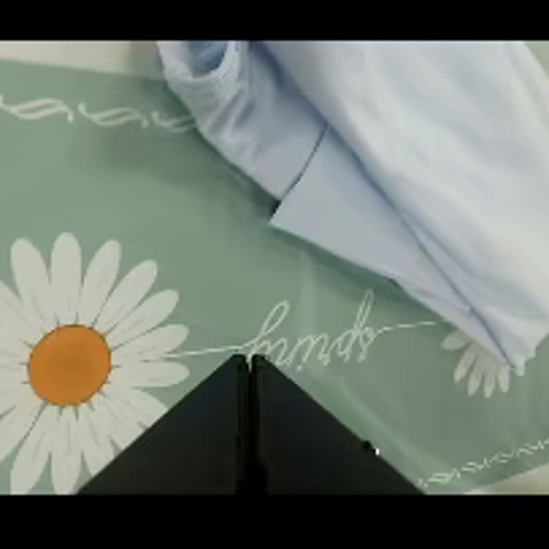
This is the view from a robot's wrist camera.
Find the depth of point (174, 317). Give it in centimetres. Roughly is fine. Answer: Close to 32 cm.
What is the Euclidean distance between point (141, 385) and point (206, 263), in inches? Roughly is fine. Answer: Around 3 in.
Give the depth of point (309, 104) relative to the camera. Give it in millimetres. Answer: Approximately 353 mm.
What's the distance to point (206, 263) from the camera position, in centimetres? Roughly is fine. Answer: It's roughly 33 cm from the lens.
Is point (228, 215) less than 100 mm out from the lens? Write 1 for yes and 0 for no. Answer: 0
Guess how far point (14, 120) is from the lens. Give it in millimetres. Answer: Somewhere near 267 mm.
